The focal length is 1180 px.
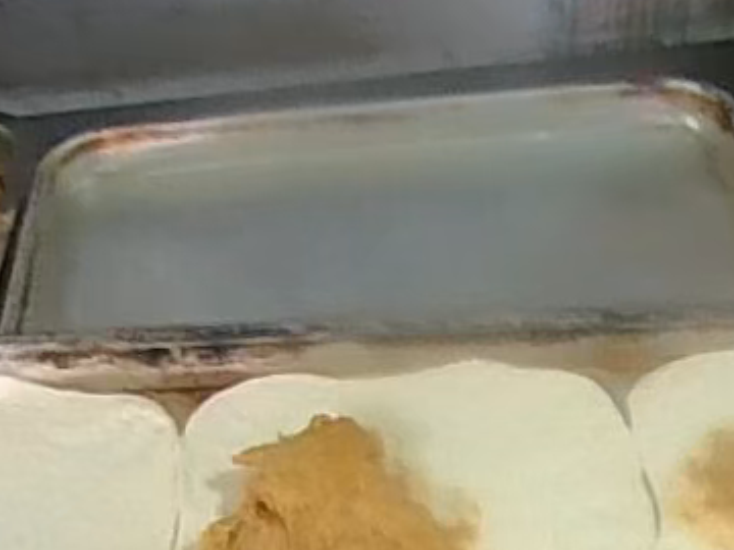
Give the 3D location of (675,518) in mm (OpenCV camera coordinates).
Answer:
(125, 99, 470)

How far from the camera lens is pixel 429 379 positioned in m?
0.53

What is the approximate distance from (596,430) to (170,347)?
0.19 m

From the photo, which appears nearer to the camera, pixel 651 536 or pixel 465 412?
pixel 651 536

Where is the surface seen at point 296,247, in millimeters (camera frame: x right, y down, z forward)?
(-39, -15, 662)

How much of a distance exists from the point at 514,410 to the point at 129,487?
0.17 meters

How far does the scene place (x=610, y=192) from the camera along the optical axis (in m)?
0.66

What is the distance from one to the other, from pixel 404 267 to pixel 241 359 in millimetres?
153

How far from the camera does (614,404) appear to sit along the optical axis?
513 mm

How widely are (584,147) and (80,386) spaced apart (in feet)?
1.03

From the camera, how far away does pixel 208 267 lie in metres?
0.65

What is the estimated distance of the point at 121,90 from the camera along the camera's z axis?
1.08 m

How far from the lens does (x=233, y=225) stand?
66.5 centimetres

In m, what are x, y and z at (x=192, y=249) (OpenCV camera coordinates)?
(-0.096, -0.014, 0.652)

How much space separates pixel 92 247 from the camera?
0.64 meters

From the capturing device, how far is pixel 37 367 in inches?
21.10

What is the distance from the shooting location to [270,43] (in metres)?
1.06

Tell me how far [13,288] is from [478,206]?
256 mm

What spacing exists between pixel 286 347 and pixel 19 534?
0.455 ft
